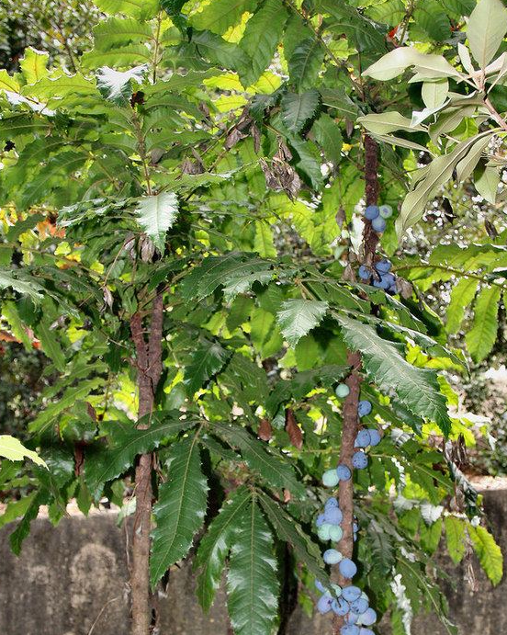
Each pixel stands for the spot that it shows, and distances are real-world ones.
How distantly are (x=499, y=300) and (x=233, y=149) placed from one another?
783mm

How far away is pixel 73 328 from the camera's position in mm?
2111

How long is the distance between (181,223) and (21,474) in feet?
3.34

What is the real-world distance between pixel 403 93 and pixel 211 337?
68cm

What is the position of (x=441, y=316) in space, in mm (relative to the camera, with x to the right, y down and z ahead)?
(992, -5, 3901)

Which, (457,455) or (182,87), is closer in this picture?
(182,87)

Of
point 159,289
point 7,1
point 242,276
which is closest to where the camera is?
point 242,276

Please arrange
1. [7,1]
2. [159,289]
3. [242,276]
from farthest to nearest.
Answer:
1. [7,1]
2. [159,289]
3. [242,276]

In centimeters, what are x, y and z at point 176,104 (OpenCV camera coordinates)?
(-14, -40, 144)

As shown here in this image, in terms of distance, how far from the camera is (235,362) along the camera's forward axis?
178 centimetres

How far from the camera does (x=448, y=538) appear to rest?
84.4 inches

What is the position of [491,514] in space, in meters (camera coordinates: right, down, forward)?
(0.86, 0.71, 2.63)

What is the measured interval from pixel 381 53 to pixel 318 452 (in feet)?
3.18

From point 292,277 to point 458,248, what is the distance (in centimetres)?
65

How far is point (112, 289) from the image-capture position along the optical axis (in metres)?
1.67

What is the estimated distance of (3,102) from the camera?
58.0 inches

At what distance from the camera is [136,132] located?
1.46 m

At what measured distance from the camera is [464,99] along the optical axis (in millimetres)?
908

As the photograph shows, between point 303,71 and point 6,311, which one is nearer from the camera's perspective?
point 303,71

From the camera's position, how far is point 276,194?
1938 millimetres

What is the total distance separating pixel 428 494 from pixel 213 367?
2.43 ft

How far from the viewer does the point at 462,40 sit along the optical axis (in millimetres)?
1383

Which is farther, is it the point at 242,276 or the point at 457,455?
the point at 457,455
